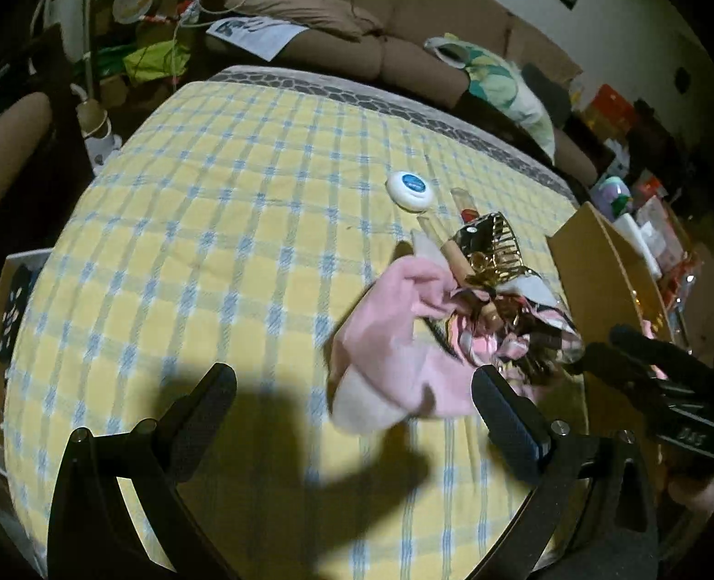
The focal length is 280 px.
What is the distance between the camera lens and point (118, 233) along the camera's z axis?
0.151 metres

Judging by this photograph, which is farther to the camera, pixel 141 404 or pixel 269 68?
pixel 269 68

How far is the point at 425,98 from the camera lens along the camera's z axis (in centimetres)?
77.7

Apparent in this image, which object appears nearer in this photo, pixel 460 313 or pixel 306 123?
pixel 460 313

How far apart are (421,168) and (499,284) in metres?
0.182

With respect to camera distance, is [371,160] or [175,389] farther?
[371,160]

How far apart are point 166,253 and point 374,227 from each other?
15.9 cm

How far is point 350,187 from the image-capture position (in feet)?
0.793

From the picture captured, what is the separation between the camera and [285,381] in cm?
14.9

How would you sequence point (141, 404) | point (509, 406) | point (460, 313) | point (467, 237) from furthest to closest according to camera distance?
1. point (467, 237)
2. point (460, 313)
3. point (141, 404)
4. point (509, 406)

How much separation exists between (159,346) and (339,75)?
91.9 cm

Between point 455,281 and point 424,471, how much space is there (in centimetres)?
12.8

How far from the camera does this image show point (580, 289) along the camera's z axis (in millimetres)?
262

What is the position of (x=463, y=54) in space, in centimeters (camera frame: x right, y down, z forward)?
(43.4, -94.5, 78.4)

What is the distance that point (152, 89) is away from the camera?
0.683 metres

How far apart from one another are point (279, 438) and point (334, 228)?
5.96 inches

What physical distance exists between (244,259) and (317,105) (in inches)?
10.25

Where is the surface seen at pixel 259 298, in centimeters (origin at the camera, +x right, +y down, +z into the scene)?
(-6.0, 0.5, 16.7)

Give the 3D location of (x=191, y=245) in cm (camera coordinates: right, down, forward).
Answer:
(-11.3, -3.0, 16.8)

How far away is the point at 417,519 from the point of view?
0.126m

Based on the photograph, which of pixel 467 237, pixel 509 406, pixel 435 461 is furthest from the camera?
pixel 467 237

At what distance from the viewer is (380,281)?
159mm

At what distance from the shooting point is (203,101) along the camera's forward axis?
0.839ft
